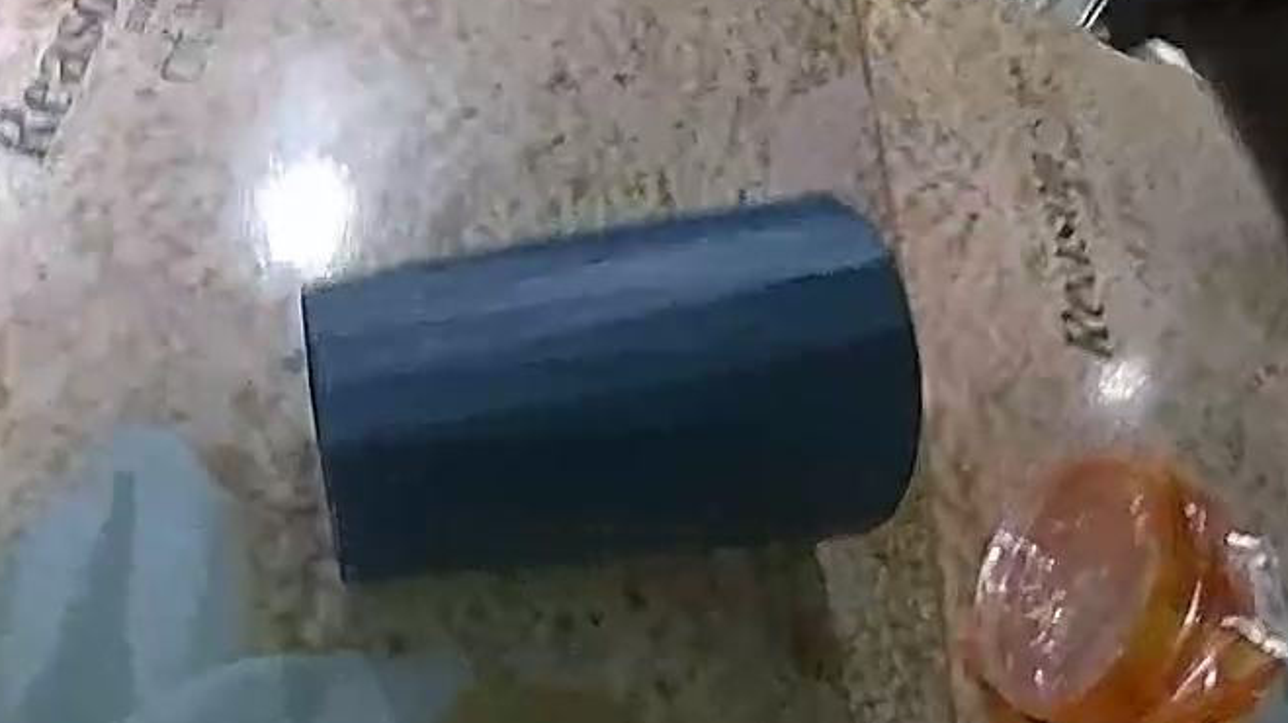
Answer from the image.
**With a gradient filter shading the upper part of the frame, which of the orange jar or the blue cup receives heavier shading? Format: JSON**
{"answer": "the blue cup"}

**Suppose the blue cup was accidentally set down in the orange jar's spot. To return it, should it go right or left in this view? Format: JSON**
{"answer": "left"}

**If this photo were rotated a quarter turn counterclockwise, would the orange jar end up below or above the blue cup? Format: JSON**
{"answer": "above"}

